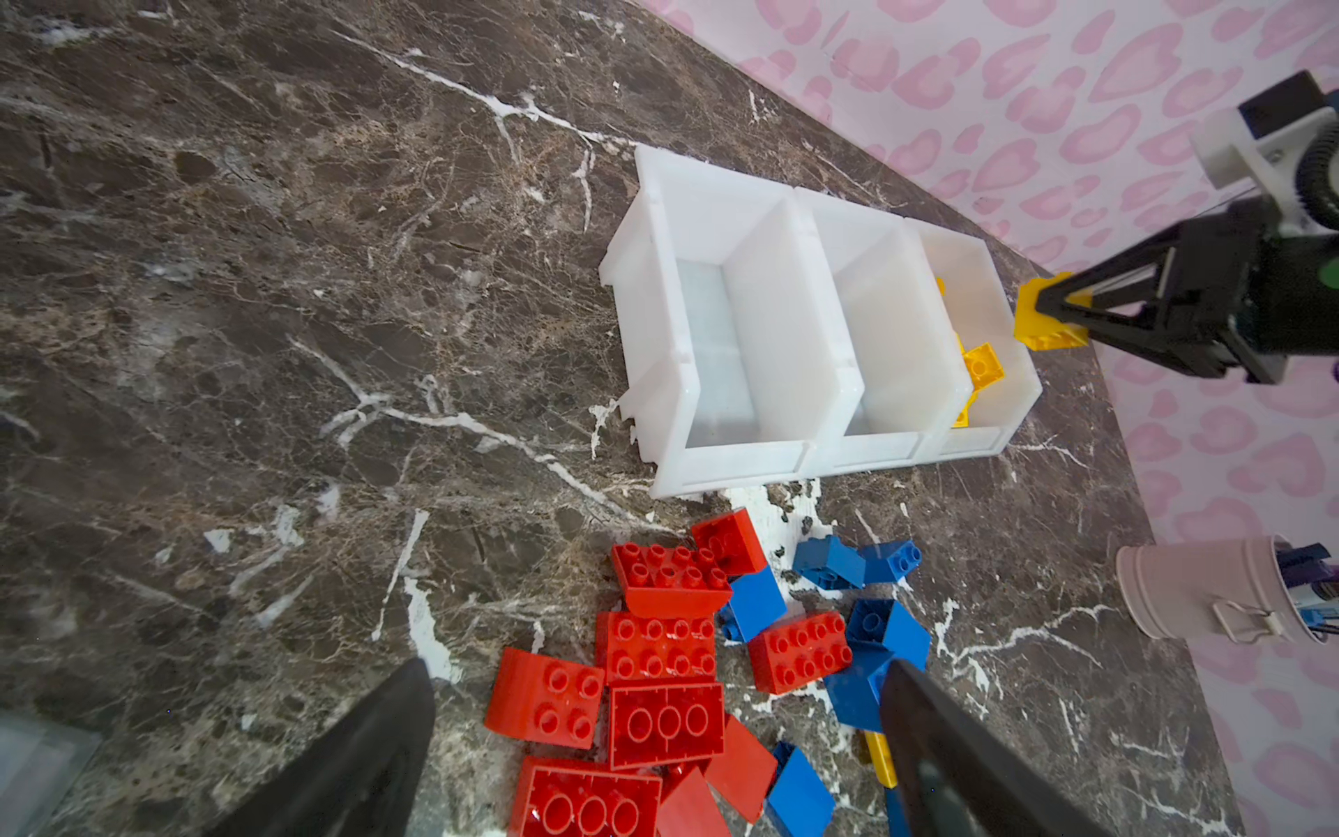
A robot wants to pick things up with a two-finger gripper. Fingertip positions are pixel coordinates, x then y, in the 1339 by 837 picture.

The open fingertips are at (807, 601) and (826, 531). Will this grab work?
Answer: Yes

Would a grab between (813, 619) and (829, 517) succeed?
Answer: Yes

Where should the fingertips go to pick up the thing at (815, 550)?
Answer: [[792, 598], [840, 531]]

